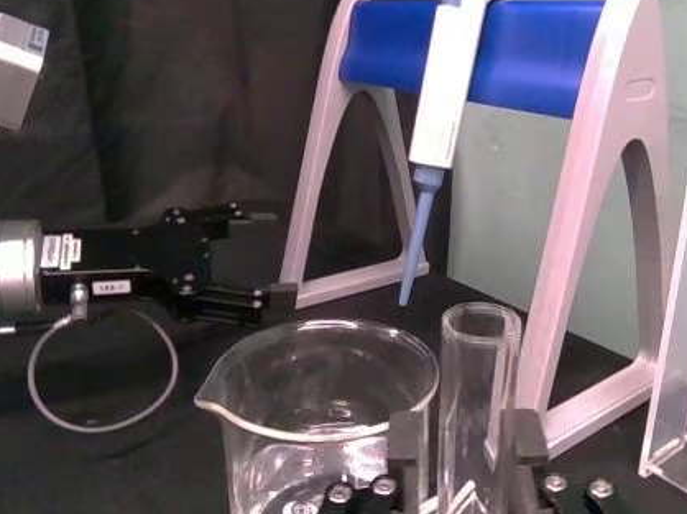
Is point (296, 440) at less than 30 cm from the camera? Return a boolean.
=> true
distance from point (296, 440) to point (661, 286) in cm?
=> around 29.7 cm
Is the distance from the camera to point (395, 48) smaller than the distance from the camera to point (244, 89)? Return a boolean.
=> true
